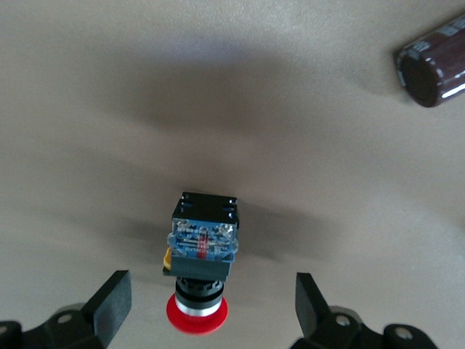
Query: For the fingertips to meet the dark cylindrical capacitor near x=430, y=65, what sideways, vertical and forward/back shift is required? Use cm. Round it.
Result: 9 centimeters right, then 11 centimeters up, then 4 centimeters back
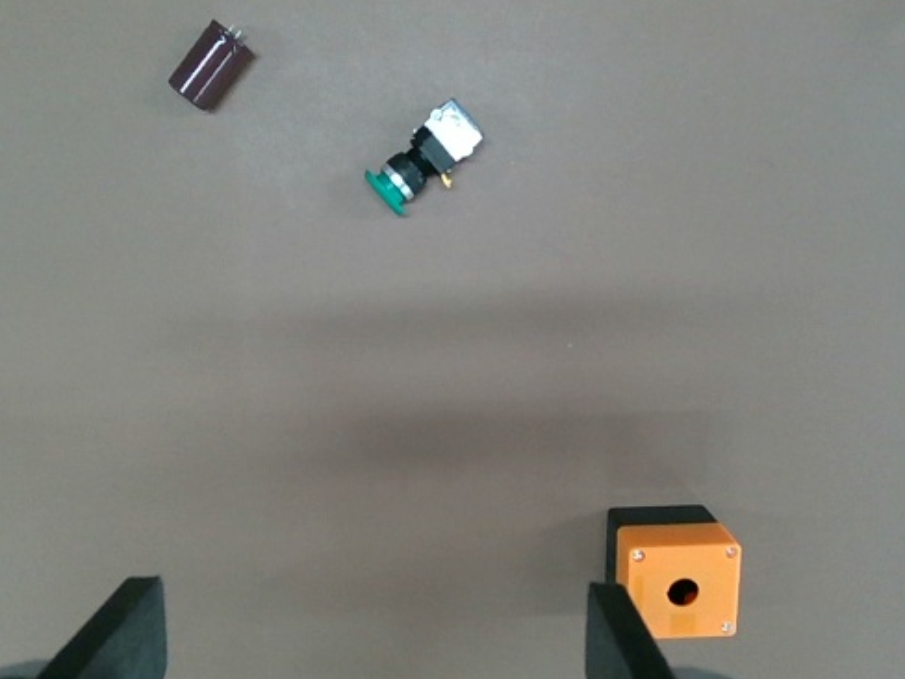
Query: For the fingertips to meet the dark cylindrical capacitor, what sideways, vertical and forward/back shift is required? Use cm. Round it.
Result: 12 centimeters left, then 20 centimeters up, then 32 centimeters forward
